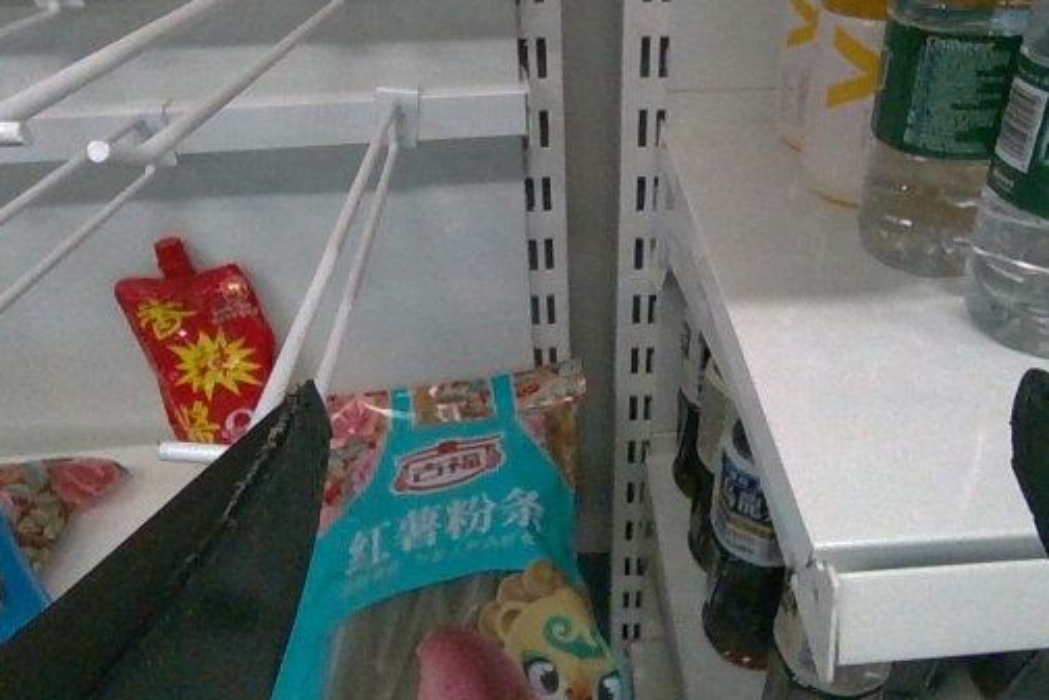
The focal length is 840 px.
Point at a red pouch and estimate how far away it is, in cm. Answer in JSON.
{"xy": [198, 343], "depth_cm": 58.0}
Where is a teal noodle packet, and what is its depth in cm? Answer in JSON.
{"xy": [458, 551], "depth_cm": 49.2}
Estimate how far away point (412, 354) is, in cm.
62.8
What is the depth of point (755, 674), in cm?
52.8
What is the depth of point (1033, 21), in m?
0.295
